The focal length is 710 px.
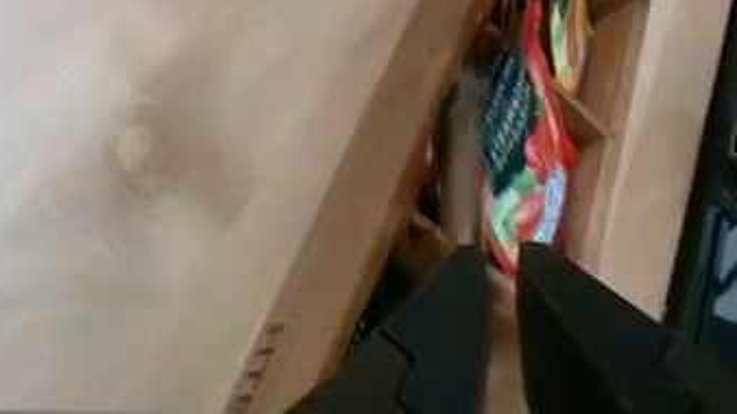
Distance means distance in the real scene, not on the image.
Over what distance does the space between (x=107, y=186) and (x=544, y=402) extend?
0.498 ft

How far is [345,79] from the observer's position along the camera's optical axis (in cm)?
25.2

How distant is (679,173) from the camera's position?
1.181 feet

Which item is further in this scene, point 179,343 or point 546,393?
point 179,343

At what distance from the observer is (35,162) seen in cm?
19.0

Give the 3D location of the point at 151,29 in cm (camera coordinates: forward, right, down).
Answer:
(21.6, -6.6, -5.4)

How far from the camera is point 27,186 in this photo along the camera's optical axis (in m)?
0.187

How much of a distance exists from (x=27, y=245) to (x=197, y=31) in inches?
3.27

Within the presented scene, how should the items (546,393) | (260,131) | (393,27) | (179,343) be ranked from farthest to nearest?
(393,27), (260,131), (179,343), (546,393)

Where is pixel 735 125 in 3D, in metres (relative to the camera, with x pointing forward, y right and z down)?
(0.371, 0.201, -0.045)

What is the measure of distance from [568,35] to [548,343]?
18.9 centimetres

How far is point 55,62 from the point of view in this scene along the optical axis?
198 millimetres

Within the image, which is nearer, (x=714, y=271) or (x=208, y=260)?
(x=208, y=260)

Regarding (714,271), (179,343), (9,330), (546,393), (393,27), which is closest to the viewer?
(546,393)

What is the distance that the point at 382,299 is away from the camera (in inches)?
7.18

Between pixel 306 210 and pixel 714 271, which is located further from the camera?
pixel 714 271

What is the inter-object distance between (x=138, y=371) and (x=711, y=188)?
0.297m

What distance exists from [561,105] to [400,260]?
9.3 cm

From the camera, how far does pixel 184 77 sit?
219 mm

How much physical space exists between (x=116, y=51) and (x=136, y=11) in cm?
1.5

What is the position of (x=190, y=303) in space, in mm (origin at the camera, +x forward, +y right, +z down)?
(204, -49, 27)

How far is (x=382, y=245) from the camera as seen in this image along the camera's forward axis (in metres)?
0.184

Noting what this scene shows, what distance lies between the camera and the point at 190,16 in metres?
0.224
